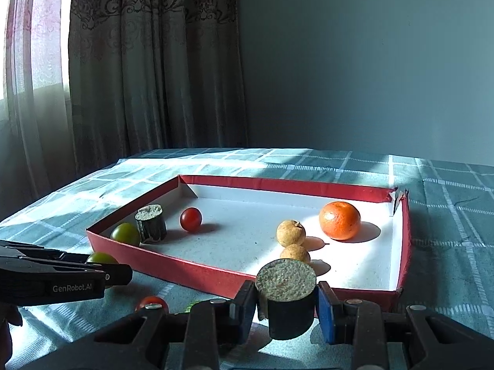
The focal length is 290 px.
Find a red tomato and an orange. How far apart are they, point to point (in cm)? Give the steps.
Red tomato: at (191, 217), depth ≈ 32.2 cm
Orange: at (339, 218), depth ≈ 28.8 cm
Gap across the image ≈ 16.1 cm
Depth gap = 32.2 - 28.8 = 3.4 cm
Distance = sqrt(gap across the image^2 + depth gap^2) = sqrt(16.1^2 + 3.4^2) = 16.5 cm
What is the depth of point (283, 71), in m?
1.204
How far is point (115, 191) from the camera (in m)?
0.478
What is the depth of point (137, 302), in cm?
22.2
